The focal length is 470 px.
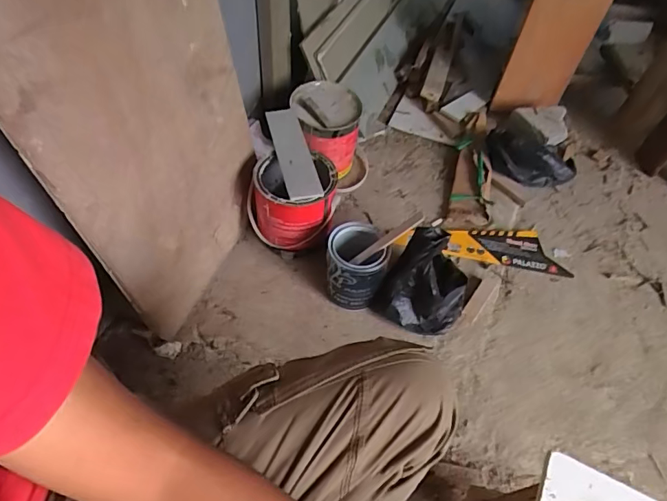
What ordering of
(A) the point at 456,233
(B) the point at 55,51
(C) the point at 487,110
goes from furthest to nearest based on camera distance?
1. (C) the point at 487,110
2. (A) the point at 456,233
3. (B) the point at 55,51

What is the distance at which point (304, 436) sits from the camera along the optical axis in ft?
1.319

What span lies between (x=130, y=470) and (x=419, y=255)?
0.602 m

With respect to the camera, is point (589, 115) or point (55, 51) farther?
point (589, 115)

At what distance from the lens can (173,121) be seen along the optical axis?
2.214 feet

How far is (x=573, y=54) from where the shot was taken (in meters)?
1.077

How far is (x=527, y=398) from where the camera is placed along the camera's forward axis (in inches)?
30.27

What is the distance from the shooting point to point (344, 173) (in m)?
1.090

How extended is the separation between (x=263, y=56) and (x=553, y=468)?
0.962 meters

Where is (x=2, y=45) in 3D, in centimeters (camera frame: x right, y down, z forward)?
(-30.1, -18.6, 42.6)

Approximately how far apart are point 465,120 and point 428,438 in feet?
3.158

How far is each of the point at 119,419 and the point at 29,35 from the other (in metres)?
0.377

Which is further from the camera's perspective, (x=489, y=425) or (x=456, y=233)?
(x=456, y=233)

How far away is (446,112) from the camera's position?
1.228 meters

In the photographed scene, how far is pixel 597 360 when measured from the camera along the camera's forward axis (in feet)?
2.710

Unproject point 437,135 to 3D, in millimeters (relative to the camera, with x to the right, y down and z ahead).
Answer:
(264, -290, 1187)

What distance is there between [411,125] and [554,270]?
510mm

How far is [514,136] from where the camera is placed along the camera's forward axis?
1050 mm

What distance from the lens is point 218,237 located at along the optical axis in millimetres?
877

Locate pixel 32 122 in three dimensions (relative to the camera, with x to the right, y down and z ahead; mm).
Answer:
(-302, -128, 470)

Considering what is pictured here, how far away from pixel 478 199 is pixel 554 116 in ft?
1.157

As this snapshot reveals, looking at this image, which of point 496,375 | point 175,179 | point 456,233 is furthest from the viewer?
point 456,233
